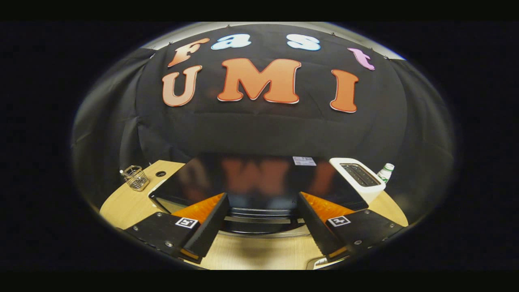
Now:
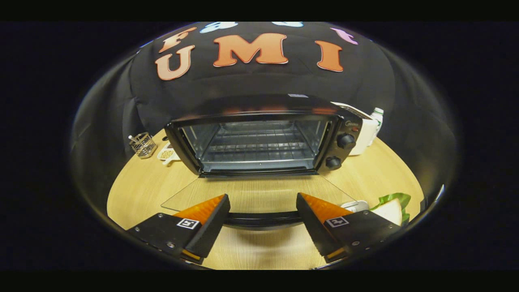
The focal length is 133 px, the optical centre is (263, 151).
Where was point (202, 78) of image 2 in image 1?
[205, 112]
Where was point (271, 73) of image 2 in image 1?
[278, 115]
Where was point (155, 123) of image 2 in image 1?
[154, 149]
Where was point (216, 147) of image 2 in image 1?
hidden
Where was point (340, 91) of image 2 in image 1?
[349, 136]
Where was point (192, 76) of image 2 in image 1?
[195, 107]
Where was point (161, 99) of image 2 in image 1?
[163, 126]
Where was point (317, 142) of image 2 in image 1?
hidden
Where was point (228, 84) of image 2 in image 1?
[231, 124]
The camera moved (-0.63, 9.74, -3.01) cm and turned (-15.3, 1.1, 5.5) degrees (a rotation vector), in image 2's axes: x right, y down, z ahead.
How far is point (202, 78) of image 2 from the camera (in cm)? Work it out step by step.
Same point in image 1: (205, 112)
Lens distortion: too large to triangulate
Estimated depth ~ 52.3 cm
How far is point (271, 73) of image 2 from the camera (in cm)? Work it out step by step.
Same point in image 1: (278, 115)
Lens distortion: too large to triangulate
Estimated depth ~ 51.6 cm
